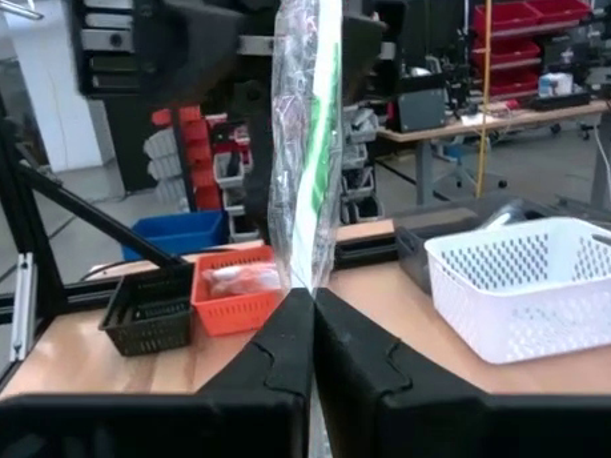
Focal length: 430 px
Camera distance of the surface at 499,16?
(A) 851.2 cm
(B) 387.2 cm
B
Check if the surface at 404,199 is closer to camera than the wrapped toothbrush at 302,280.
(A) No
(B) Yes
A
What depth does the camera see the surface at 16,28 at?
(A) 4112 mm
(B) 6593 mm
A
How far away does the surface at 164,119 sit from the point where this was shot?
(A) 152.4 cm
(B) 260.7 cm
B
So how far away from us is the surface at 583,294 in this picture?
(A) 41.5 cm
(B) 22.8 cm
A
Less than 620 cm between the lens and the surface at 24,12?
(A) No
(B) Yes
B
